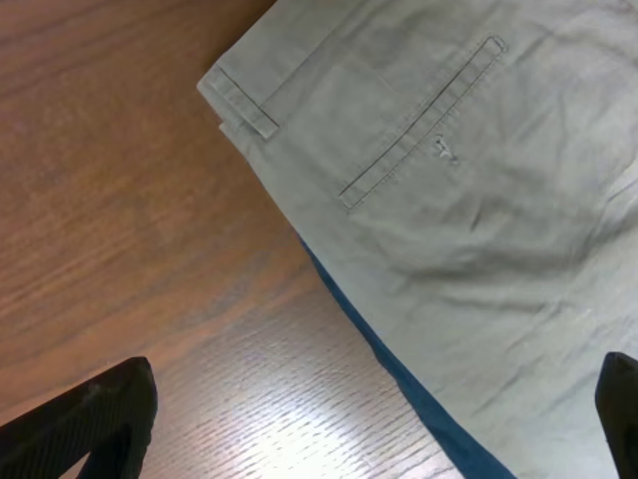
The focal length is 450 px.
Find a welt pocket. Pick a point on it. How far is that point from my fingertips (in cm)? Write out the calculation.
Where the fingertips would meet: at (371, 393), depth ≈ 9.5 cm
Welt pocket: at (439, 105), depth ≈ 27.3 cm
Ahead = object depth - fingertip depth = 27.3 - 9.5 = 17.8 cm
Right of the fingertips ≈ 4.1 cm
Down from the fingertips ≈ -10.9 cm
Distance = sqrt(ahead^2 + right^2 + down^2) = sqrt(17.8^2 + 4.1^2 + (-10.9)^2) = 21.3 cm
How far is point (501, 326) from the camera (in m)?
0.286
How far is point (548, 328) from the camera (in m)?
0.291
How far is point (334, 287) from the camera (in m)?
0.281
